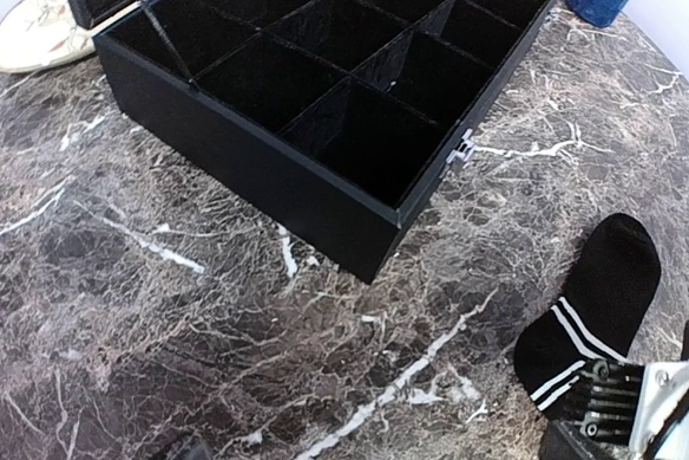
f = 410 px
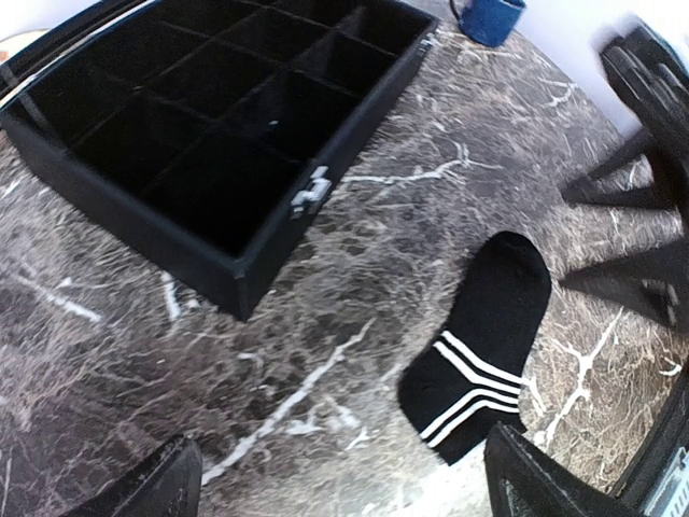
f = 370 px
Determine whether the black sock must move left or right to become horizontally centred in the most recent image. left
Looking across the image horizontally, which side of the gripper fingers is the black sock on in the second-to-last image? right
